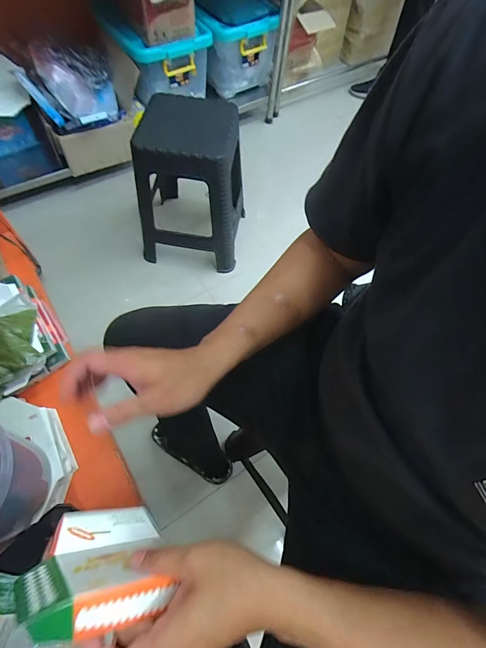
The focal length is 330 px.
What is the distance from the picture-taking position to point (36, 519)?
67.6 centimetres

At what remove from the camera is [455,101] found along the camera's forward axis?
0.615 ft

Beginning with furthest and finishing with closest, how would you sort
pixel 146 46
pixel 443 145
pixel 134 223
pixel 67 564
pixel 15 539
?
pixel 146 46 > pixel 134 223 > pixel 15 539 > pixel 67 564 > pixel 443 145

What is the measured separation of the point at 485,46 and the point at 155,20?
1532 mm

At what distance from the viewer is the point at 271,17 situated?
5.043ft

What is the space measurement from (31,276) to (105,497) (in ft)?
2.359

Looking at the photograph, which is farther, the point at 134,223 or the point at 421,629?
the point at 134,223

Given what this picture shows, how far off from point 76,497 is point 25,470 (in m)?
0.174

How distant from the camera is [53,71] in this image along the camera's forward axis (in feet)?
3.594

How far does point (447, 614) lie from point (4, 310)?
970 mm

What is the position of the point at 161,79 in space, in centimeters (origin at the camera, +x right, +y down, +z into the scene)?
(-34.1, -102.7, 139.0)

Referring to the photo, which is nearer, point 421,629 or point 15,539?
point 421,629

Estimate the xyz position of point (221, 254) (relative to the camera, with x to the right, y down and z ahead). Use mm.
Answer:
(-79, -255, 1218)

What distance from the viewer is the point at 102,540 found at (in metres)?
0.356

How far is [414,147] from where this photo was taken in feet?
0.684

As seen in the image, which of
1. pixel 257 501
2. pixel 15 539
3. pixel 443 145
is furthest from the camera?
pixel 257 501

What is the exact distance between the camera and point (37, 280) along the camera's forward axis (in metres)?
1.084

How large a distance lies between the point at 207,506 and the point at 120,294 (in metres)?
0.797

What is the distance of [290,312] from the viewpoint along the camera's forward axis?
1.286 ft

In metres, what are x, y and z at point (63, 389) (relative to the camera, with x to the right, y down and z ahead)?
(-0.457, 0.167, 0.844)

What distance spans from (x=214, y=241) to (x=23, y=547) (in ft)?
3.123

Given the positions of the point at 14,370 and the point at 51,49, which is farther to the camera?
the point at 51,49

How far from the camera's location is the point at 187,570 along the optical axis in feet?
0.867
